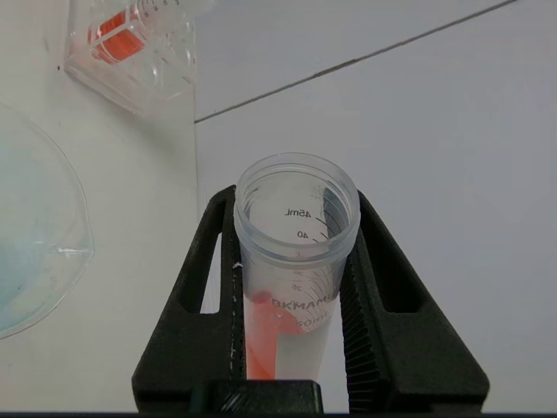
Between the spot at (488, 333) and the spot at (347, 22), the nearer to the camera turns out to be the spot at (488, 333).
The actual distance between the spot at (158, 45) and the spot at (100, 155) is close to 9.8 cm.
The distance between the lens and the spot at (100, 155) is 29.9 cm.
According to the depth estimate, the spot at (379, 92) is 35.7 cm from the camera.
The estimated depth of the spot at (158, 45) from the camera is 28.6 cm.
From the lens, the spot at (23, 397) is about 20.3 cm away.
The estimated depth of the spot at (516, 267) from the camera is 28.1 cm.
